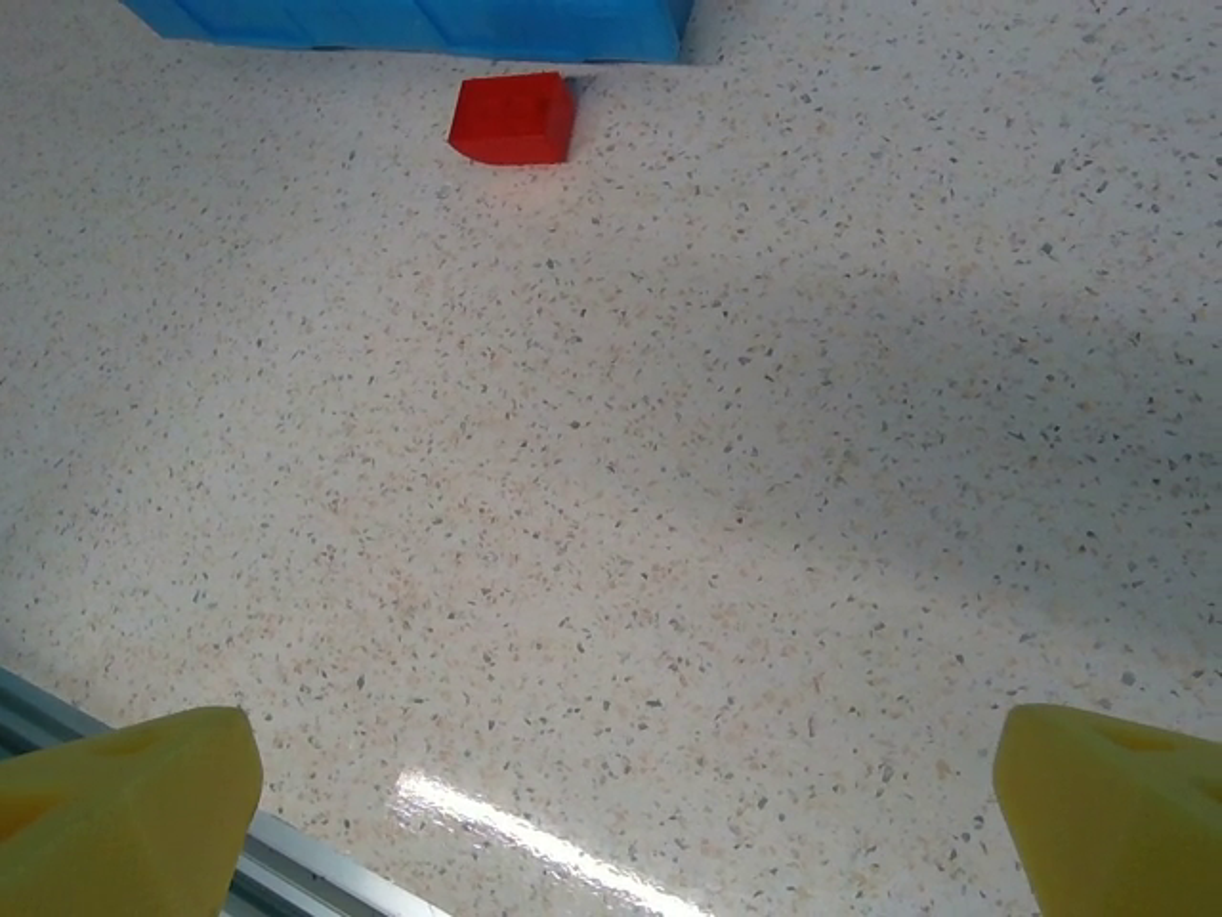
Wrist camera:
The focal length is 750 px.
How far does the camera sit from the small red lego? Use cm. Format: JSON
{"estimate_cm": 32.0}
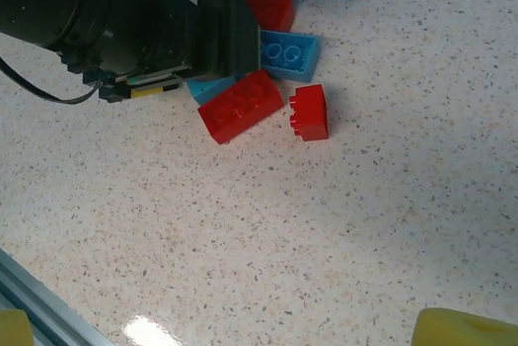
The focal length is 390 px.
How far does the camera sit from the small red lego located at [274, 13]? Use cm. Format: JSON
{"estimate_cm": 32.8}
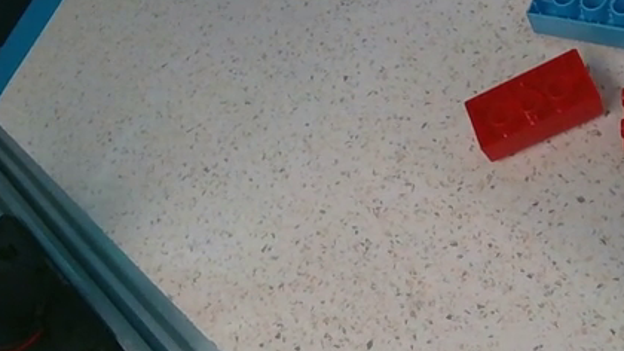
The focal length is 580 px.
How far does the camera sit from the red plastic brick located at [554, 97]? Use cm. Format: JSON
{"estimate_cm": 29.5}
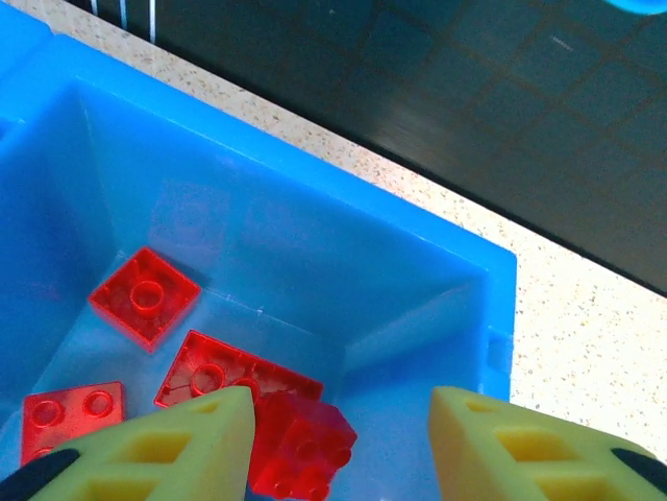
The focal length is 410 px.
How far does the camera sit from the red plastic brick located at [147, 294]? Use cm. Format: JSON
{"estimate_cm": 17.6}
